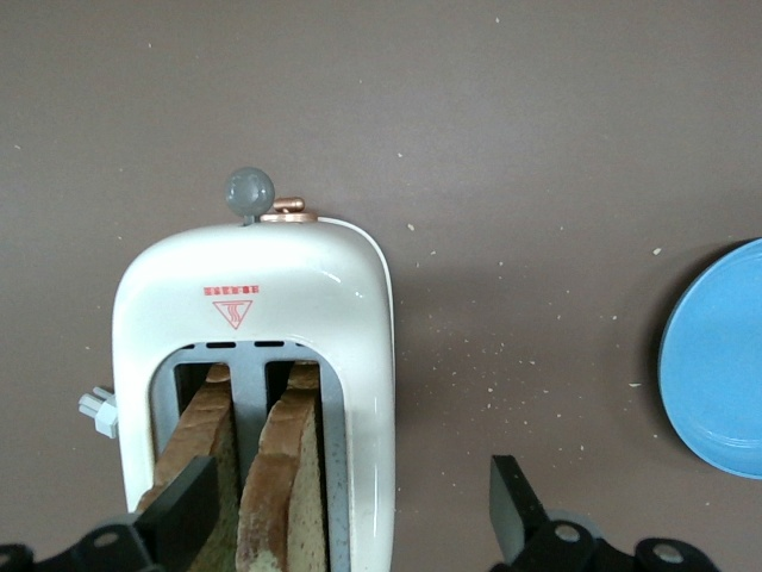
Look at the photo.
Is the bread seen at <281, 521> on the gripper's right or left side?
Left.
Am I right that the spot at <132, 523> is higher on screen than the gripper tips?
No.
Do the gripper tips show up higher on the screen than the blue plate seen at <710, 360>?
No.
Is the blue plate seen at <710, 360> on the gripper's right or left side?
Right.
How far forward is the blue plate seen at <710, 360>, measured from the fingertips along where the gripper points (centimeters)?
Roughly 20.6 cm.
